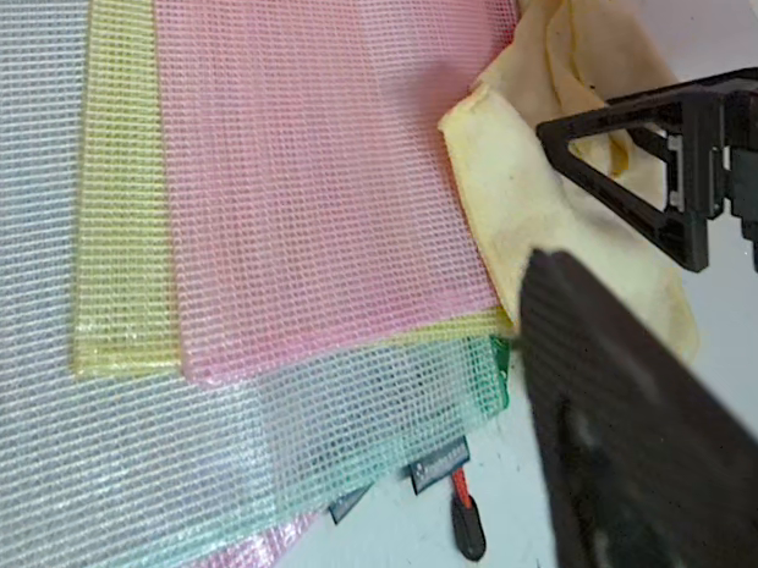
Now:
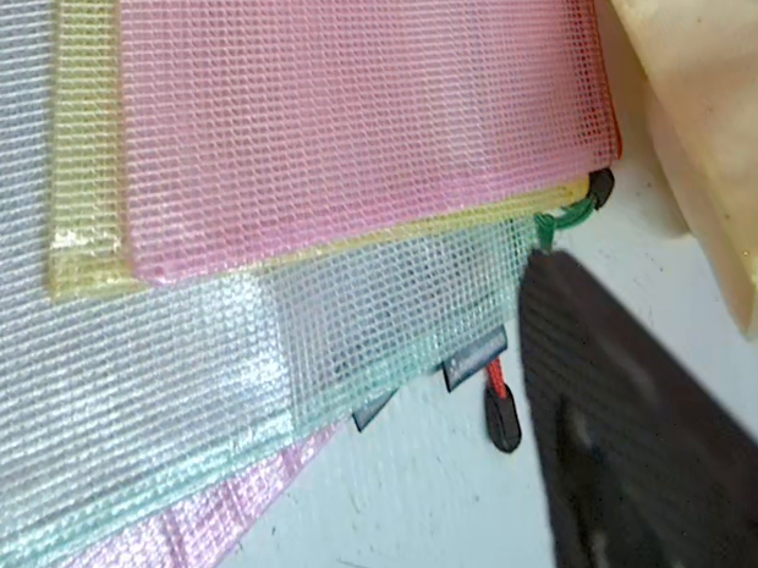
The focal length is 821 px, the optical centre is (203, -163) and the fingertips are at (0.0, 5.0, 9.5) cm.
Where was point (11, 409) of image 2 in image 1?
[41, 469]
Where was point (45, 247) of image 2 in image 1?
[71, 331]
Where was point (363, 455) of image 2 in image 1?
[339, 550]
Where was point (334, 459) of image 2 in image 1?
[312, 550]
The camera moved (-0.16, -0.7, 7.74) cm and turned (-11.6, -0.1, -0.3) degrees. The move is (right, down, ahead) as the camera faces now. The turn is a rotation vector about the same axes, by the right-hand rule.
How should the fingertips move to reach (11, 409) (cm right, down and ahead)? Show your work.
Match in image 1: (41, 469)
Lens distortion: small
With the camera's turn undone = (41, 469) rotated by (11.6, 0.1, 0.3) degrees = (59, 236)
Disparity in y = 236 - 409 = -173 px
Pixels from centre = 236 - (-163) = 399 px
Depth = (focal length * move down - pixels from centre * move ahead) / disparity = (821 * (-0.7) - 399 * 7.74) / (-173) = (-574.7 - 3088.26) / (-173) = -3662.96 / (-173) = 21.2 cm
Right of the camera ≈ -5.0 cm
Down from the camera ≈ 13.9 cm
Offset = (right, down, depth) - fingertips = (-5.0, 13.9, 21.2) - (0.0, 5.0, 9.5) = (-5.0, 8.9, 11.7) cm
Between the fingers? no
